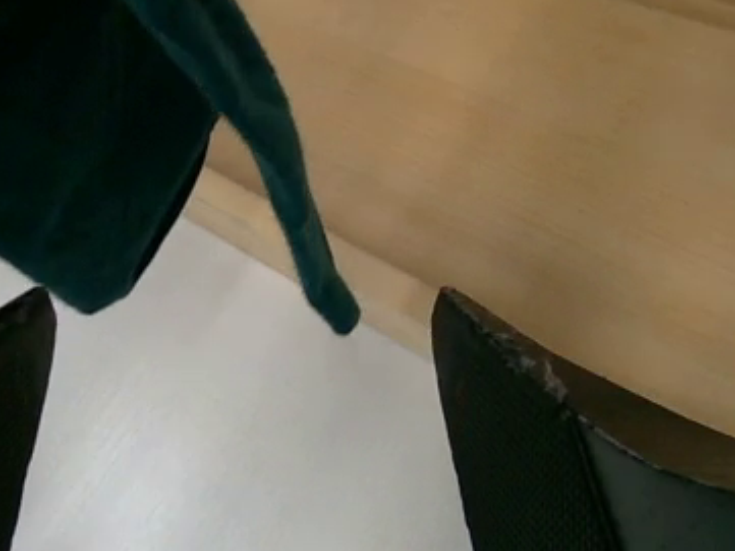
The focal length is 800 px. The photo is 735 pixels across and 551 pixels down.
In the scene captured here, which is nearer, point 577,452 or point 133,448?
point 577,452

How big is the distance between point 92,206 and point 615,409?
12.5 centimetres

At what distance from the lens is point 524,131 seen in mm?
408

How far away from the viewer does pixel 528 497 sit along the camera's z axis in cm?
11.0

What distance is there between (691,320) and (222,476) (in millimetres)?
213

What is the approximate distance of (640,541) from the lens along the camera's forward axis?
7.9 centimetres

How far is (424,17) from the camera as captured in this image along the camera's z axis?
0.450 metres

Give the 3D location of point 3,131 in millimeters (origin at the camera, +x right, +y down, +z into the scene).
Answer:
(-73, -29, 151)

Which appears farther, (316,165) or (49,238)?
(316,165)

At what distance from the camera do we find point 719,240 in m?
0.367

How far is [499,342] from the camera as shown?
12.6cm

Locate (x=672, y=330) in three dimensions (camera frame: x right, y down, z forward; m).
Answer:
(0.126, 0.022, 0.355)

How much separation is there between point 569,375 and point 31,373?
0.278 feet

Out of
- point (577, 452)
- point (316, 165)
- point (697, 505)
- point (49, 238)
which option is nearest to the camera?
point (697, 505)

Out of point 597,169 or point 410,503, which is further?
point 597,169

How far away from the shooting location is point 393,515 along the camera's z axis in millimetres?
347

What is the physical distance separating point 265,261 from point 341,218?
44mm

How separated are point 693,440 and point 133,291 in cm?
36.0

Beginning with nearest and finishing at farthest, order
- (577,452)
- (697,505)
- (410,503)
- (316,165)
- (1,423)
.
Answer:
(697,505) → (577,452) → (1,423) → (410,503) → (316,165)

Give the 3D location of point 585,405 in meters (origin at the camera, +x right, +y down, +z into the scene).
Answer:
(0.025, 0.015, 0.101)

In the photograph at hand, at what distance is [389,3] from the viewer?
18.06 inches

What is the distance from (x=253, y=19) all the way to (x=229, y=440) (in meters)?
0.256

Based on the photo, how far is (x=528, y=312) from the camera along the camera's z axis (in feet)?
1.212
